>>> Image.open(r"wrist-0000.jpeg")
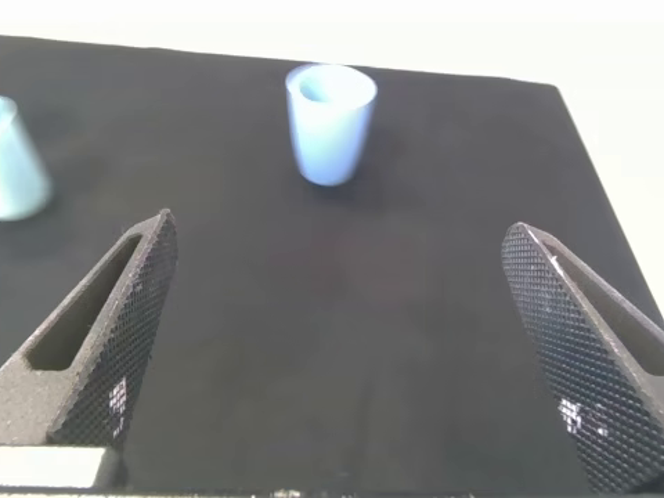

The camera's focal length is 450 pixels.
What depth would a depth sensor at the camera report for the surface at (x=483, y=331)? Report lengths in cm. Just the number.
38

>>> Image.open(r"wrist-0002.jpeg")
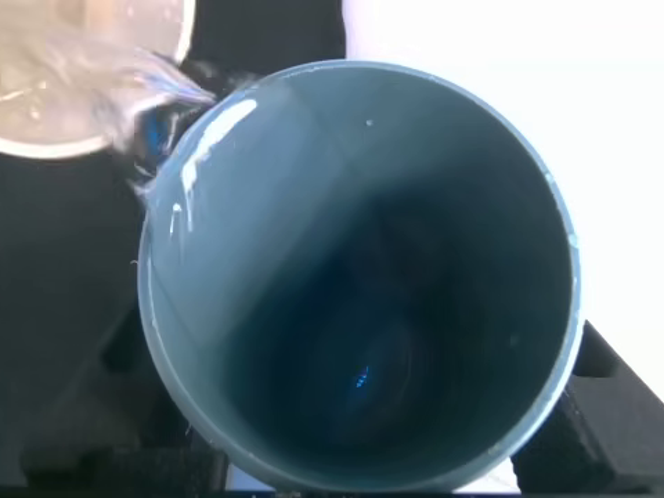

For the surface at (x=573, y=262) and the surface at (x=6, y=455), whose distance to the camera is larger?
surface at (x=6, y=455)

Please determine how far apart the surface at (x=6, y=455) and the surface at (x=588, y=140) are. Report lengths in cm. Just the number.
46

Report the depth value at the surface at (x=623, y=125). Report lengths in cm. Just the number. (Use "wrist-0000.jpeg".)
61

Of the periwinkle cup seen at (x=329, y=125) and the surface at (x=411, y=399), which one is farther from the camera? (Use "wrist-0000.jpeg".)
periwinkle cup seen at (x=329, y=125)

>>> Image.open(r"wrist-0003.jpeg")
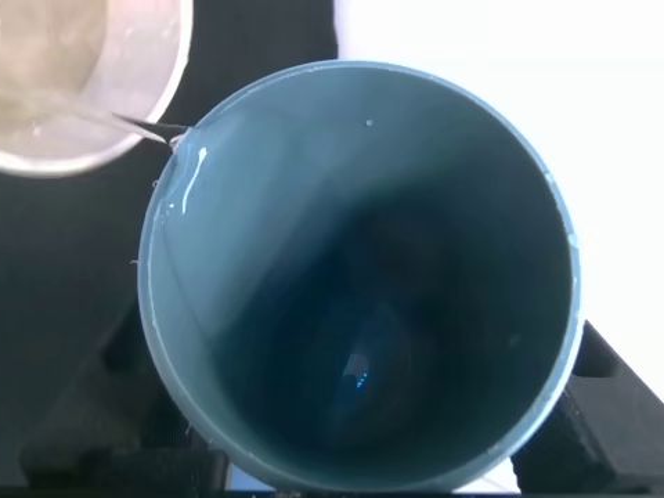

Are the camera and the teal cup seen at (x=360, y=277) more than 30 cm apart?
no

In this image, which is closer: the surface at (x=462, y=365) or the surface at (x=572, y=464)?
surface at (x=572, y=464)

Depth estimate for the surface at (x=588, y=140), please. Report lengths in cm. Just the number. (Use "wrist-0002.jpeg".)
39

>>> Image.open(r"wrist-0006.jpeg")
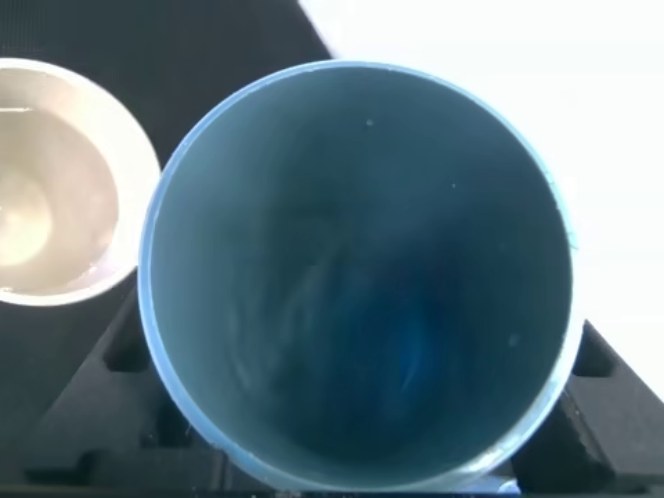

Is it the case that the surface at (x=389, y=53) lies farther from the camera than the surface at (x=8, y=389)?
yes

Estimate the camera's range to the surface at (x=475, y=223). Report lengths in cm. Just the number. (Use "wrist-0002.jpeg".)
10

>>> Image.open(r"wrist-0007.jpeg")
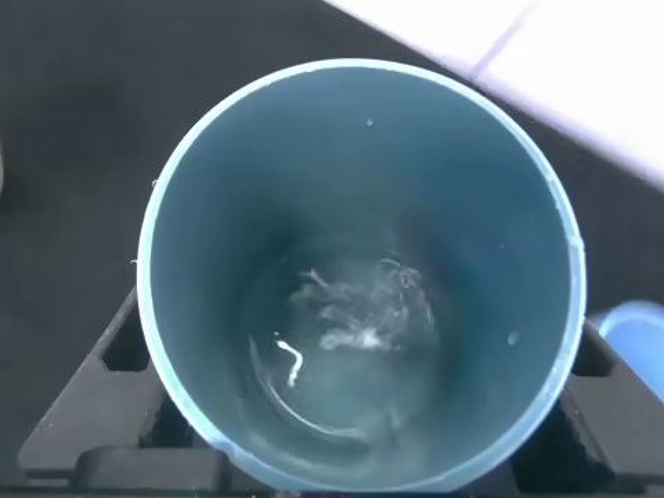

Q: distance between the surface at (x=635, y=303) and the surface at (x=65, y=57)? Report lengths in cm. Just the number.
49

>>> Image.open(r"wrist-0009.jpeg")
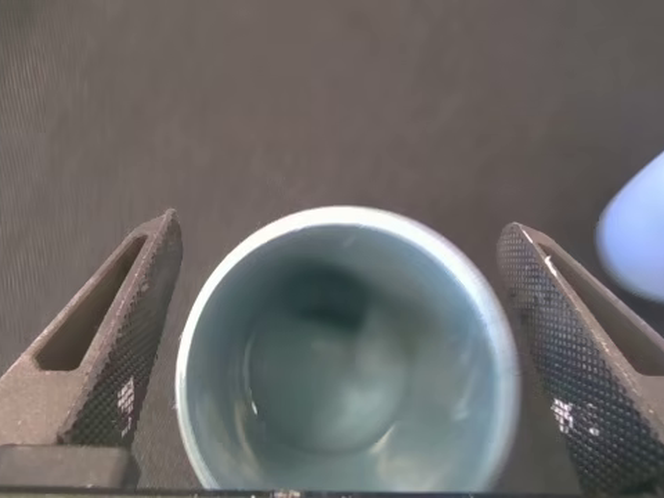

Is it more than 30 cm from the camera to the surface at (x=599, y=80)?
no

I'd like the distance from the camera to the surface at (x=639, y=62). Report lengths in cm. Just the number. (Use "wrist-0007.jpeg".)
39

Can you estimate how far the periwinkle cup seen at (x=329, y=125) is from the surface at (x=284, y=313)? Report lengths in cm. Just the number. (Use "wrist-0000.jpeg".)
18

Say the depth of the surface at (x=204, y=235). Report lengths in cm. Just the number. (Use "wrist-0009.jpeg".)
20

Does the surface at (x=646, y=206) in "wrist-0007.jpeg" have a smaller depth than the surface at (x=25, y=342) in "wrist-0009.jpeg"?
no

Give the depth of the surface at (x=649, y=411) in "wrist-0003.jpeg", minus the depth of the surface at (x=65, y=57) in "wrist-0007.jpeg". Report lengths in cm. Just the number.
-23

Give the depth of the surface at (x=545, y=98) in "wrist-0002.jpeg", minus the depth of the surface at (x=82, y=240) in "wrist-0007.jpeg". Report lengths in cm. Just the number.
13

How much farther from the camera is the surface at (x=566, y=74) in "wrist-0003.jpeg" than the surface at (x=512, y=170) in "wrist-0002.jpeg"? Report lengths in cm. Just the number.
32

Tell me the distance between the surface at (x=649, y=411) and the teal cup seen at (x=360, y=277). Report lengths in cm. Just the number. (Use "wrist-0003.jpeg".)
8

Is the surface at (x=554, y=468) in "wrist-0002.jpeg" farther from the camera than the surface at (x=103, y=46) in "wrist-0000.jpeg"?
no

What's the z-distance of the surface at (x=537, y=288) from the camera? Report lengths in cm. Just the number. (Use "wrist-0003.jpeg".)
8

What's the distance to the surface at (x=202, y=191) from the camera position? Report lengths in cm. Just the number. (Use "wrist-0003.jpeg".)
9

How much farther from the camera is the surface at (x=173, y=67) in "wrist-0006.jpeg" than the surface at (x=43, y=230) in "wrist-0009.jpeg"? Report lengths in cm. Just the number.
9

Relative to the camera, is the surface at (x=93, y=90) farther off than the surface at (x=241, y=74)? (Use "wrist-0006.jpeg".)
no

